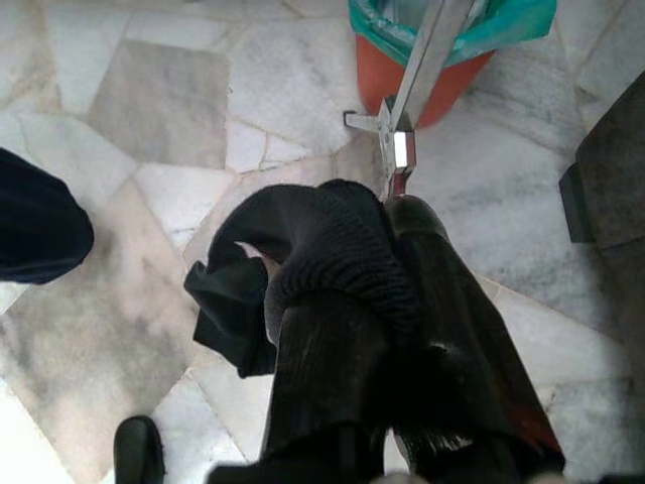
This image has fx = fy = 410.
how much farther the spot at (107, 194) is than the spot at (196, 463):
10.2 cm
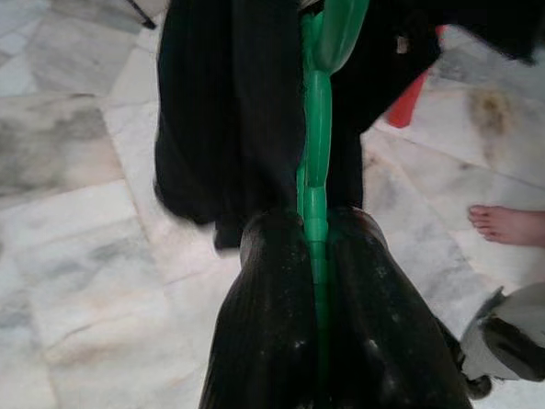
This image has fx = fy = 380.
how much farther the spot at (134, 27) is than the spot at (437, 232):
24.6 cm
